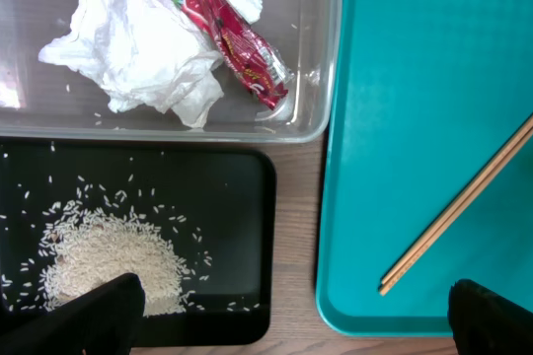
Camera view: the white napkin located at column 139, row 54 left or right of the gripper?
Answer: left
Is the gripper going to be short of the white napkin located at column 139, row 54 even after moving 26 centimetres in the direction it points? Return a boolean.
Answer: false
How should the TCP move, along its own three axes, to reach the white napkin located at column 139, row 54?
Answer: left by 11.9 centimetres / up by 5.1 centimetres / forward by 18.6 centimetres
